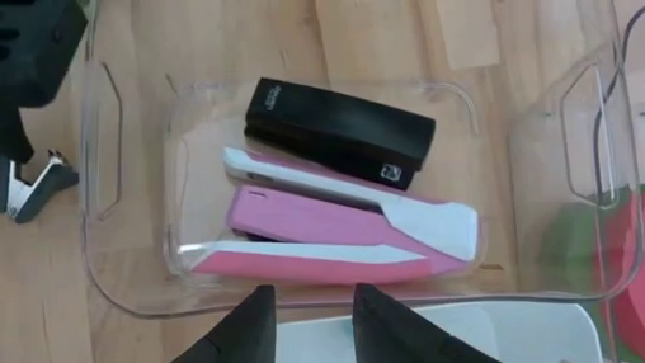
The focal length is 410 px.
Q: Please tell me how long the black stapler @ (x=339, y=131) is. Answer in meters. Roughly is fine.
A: 0.11 meters
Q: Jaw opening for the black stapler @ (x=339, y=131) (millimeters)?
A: 45 millimeters
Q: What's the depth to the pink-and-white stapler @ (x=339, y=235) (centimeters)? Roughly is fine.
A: 26 centimeters
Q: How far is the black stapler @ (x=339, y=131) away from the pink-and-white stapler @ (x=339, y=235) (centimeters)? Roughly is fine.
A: 6 centimeters
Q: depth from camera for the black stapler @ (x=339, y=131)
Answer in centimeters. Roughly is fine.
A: 25 centimeters
